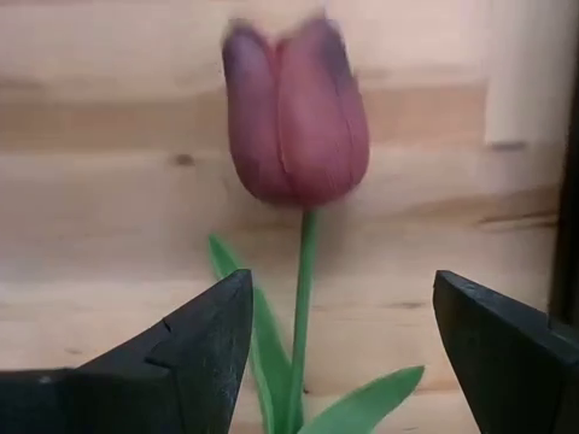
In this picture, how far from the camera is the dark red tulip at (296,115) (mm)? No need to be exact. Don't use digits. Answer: eighty-eight millimetres
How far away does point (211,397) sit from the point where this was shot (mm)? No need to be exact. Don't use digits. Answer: seventy-four millimetres
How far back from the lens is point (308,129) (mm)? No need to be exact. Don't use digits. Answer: eighty-eight millimetres
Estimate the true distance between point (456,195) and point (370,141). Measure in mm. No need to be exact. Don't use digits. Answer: thirty-three millimetres
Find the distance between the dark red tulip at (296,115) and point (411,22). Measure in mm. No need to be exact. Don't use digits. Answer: fifty-five millimetres
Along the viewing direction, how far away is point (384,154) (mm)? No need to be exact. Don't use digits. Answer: one hundred twenty-two millimetres
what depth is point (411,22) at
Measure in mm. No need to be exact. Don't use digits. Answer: one hundred thirteen millimetres
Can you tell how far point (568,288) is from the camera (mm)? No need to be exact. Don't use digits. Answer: one hundred twenty-one millimetres
